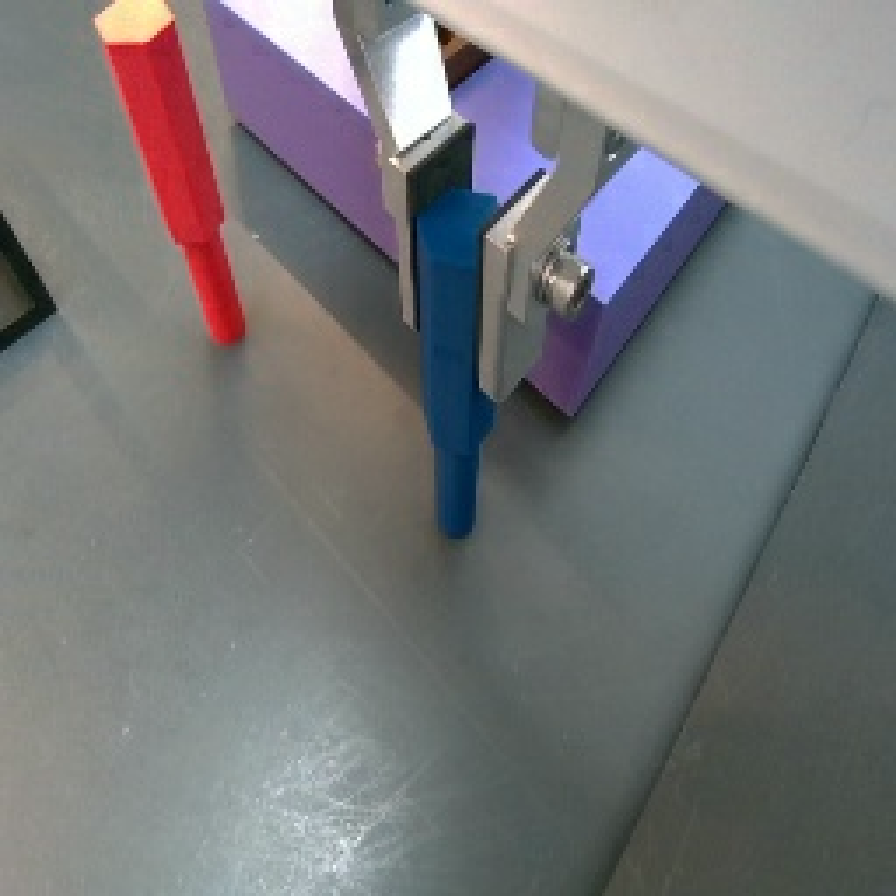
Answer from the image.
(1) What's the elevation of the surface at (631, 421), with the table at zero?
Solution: 0.0 cm
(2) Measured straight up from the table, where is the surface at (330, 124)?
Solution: 4.0 cm
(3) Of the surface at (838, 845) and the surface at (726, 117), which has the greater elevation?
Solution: the surface at (726, 117)
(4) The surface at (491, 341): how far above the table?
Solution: 8.5 cm
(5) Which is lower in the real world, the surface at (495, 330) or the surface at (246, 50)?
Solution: the surface at (246, 50)
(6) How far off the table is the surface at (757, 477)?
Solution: 0.0 cm
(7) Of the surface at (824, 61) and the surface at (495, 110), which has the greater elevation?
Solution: the surface at (824, 61)
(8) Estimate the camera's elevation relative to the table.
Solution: 18.4 cm
